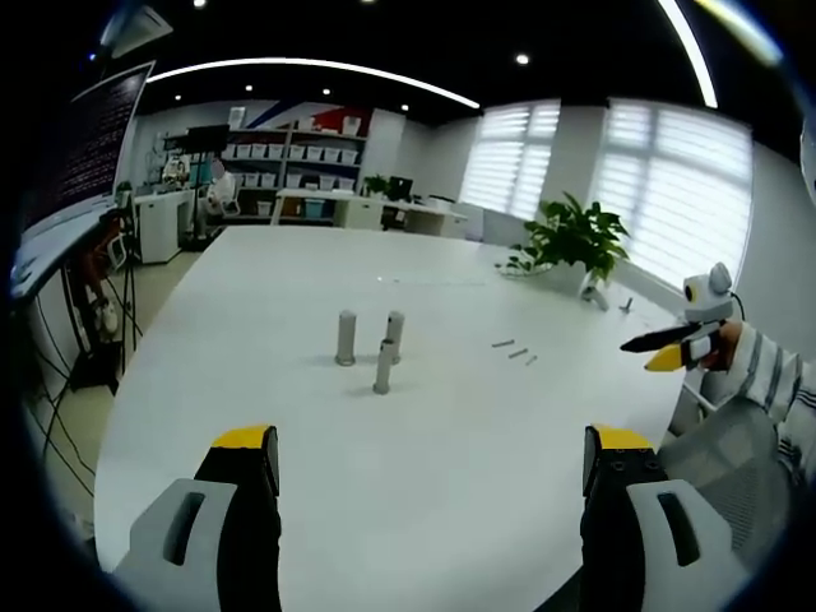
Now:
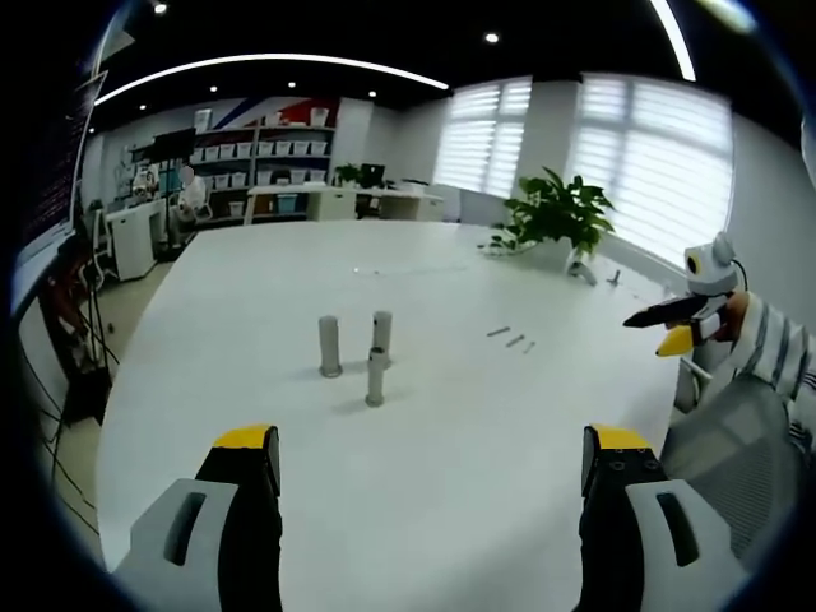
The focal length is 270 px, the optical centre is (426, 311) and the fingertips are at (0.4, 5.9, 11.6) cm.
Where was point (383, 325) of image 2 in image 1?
[396, 323]
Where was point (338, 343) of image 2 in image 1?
[354, 337]
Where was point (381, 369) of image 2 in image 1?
[389, 363]
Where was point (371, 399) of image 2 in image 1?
[379, 388]
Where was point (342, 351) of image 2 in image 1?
[357, 344]
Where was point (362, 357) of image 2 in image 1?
[375, 352]
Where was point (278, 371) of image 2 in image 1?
[296, 356]
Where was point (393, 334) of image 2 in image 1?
[404, 333]
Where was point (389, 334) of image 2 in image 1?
[400, 332]
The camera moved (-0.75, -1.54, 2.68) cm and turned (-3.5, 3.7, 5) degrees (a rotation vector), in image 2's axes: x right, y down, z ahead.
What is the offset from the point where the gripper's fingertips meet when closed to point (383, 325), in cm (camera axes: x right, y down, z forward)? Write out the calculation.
In image 1: (396, 323)
Lens distortion: small
Corrected for the turn = (396, 323) rotated by (3.5, -3.7, -5) degrees = (379, 310)
Disparity in y = 310 - 325 = -15 px
Pixels from centre = 310 - 311 = -1 px
Depth = (focal length * move down - pixels from centre * move ahead) / disparity = (270 * (-1.54) - (-1) * 2.68) / (-15) = (-415.8 - (-2.68)) / (-15) = -413.12 / (-15) = 27.5 cm
Right of the camera = (x - centre x) * depth / focal length = (383 - 426) * 27.5 / 270 = -4.4 cm
Down from the camera = (y - centre y) * depth / focal length = (325 - 311) * 27.5 / 270 = 1.4 cm
Offset = (right, down, depth) - fingertips = (-4.4, 1.4, 27.5) - (0.4, 5.9, 11.6) = (-4.8, -4.5, 15.9) cm
Would closing now pinch that exact spot? no
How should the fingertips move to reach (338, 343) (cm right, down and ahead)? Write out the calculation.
In image 1: (354, 337)
Lens distortion: too large to triangulate
Depth: about 26.4 cm
Right of the camera: about -8.9 cm
Down from the camera: about 3.3 cm
Offset = (right, down, depth) - fingertips = (-8.9, 3.3, 26.4) - (0.4, 5.9, 11.6) = (-9.3, -2.6, 14.8) cm
Would closing now pinch that exact spot? no
